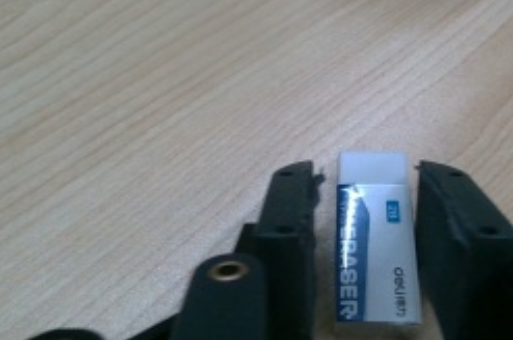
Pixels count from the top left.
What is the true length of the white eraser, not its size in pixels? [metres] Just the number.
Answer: 0.037
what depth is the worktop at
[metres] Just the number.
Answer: 0.140
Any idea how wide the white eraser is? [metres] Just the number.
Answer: 0.015
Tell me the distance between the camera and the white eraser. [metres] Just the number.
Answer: 0.090
